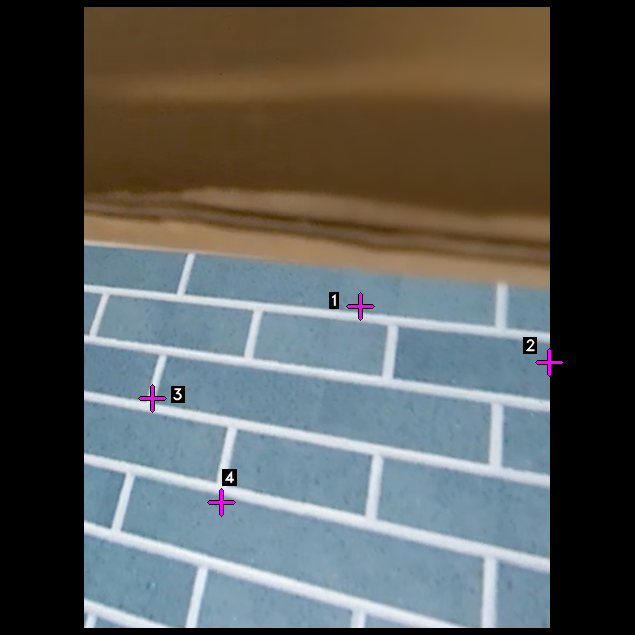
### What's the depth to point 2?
391 mm

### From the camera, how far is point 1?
426 mm

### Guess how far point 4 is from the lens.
411 mm

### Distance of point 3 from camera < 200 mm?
no

